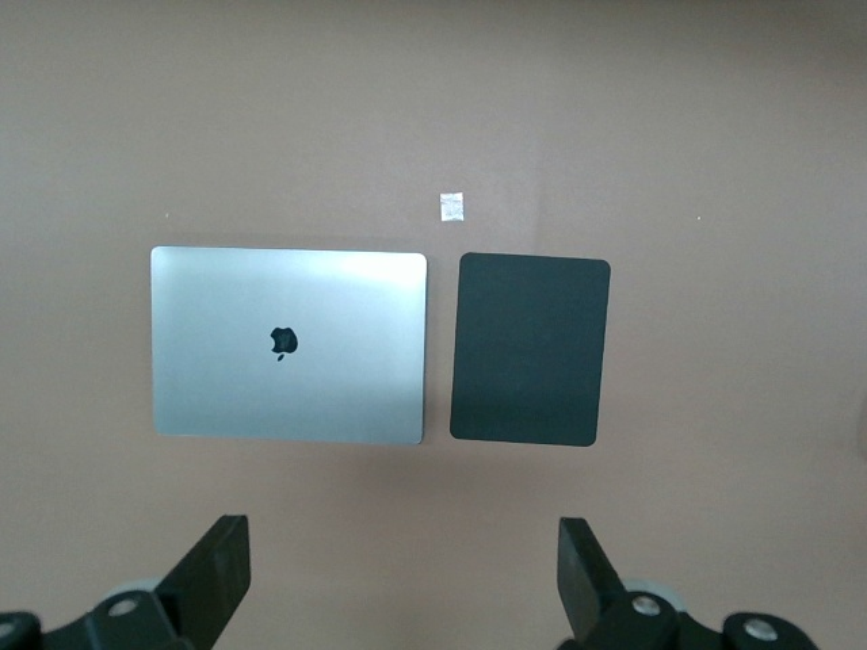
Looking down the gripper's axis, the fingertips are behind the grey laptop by 41.7 cm.
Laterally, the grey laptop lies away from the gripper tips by 16.3 cm to the left.
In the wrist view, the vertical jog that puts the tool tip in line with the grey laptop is 1.1 cm up.
